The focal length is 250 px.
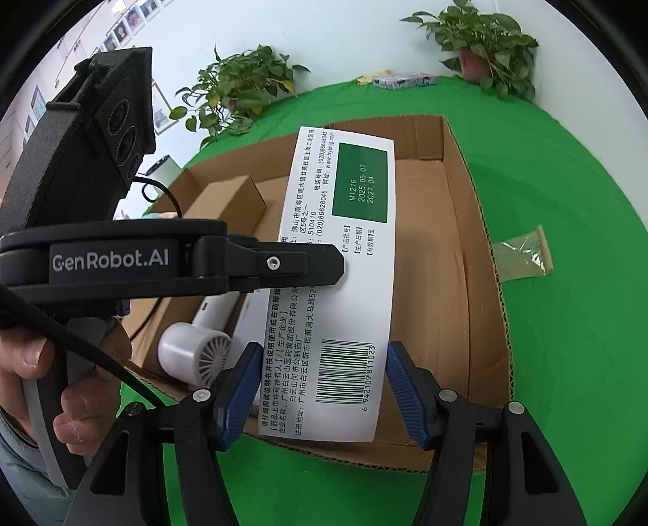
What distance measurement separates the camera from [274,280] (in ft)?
0.340

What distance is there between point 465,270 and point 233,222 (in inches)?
10.76

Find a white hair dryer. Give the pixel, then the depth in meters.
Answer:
(194, 356), 0.185 meters

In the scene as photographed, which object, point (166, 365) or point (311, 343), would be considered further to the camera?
point (166, 365)

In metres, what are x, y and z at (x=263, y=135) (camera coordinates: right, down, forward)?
(-0.174, -0.419, 0.621)

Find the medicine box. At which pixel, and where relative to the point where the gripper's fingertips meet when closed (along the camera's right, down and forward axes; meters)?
(344, 283), offset (0.009, -0.035, -0.001)

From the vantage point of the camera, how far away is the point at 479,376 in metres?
0.140

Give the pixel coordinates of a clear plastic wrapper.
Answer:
(522, 259)

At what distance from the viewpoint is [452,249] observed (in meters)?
0.237

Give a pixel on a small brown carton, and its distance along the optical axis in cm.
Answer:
(227, 202), 29.2 cm

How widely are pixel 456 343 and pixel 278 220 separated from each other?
27.7cm

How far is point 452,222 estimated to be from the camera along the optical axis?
254 mm

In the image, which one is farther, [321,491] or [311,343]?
[321,491]

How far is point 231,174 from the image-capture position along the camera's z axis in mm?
412

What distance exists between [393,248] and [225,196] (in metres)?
0.259

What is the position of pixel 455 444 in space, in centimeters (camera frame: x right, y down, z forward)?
(3.8, 4.8, 5.4)

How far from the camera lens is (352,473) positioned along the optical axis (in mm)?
156

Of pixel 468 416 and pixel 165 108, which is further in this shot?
pixel 165 108

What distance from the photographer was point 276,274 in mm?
102

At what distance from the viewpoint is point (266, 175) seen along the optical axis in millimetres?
404

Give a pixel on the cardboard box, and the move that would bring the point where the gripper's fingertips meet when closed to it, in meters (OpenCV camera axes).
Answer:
(481,308), offset (0.113, -0.017, 0.026)

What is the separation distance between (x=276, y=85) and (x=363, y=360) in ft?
3.557
